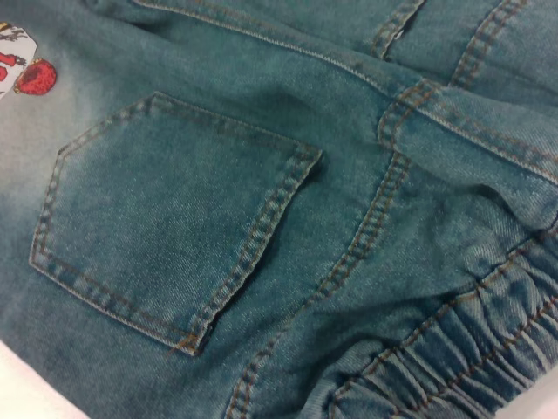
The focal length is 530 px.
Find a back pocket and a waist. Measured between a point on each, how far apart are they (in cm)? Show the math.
Back pocket: at (166, 218), depth ≈ 25.7 cm
Waist: at (453, 358), depth ≈ 19.6 cm
Gap in the image plane ≈ 13.0 cm
Depth gap = 25.7 − 19.6 = 6.1 cm
Total distance = √(gap in the image plane² + depth gap²) = √(13.0² + 6.1²) = 14.4 cm
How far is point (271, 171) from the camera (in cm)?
25.0
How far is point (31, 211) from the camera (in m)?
0.281
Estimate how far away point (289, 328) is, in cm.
21.7
